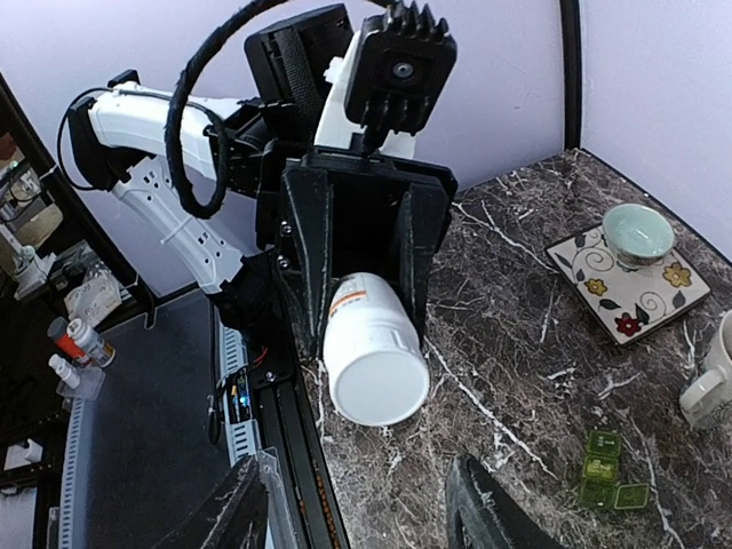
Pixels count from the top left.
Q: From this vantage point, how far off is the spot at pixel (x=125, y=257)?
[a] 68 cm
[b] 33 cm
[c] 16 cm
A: a
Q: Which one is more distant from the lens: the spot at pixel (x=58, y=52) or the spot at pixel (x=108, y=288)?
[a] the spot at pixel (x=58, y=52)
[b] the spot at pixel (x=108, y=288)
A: b
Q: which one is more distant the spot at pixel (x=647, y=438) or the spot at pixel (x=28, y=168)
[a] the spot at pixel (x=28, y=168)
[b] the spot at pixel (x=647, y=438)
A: a
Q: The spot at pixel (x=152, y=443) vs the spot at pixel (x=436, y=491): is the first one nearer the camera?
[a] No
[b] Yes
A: a
